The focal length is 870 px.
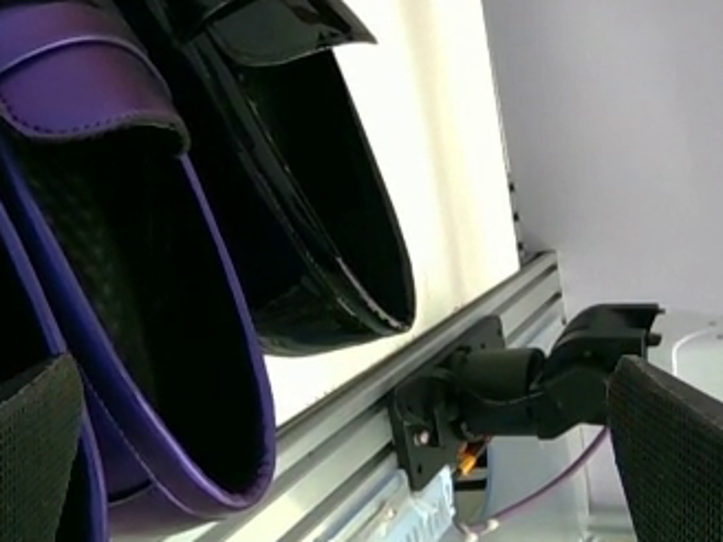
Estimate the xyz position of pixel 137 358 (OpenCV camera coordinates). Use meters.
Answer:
(-0.075, 0.029, 0.291)

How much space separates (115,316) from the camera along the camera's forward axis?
0.291m

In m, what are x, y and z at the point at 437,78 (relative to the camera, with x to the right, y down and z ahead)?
(0.059, -0.149, 0.668)

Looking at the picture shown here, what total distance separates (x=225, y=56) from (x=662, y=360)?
33.9 centimetres

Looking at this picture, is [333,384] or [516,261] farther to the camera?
[516,261]

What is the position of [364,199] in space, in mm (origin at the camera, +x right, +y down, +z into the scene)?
(1, -30, 366)

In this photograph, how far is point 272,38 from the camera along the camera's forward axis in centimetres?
31.9

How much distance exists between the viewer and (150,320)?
298mm

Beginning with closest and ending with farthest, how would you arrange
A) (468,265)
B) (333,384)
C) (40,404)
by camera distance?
(40,404) → (333,384) → (468,265)

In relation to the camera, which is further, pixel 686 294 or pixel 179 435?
pixel 686 294

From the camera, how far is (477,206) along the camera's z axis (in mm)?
726

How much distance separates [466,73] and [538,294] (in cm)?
23.8

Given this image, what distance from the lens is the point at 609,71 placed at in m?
0.834

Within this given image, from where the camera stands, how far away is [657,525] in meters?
0.122

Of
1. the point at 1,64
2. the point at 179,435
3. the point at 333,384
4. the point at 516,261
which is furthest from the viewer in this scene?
the point at 516,261

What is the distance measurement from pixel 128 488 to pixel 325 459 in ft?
0.833

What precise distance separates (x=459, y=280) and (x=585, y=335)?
14.5 centimetres

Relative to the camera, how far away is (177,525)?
0.814 ft

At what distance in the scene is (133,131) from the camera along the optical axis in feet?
0.928

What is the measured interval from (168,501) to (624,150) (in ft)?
2.317

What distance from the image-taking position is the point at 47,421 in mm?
128

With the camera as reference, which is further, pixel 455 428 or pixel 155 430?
pixel 455 428

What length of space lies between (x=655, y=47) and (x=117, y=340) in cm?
67.6
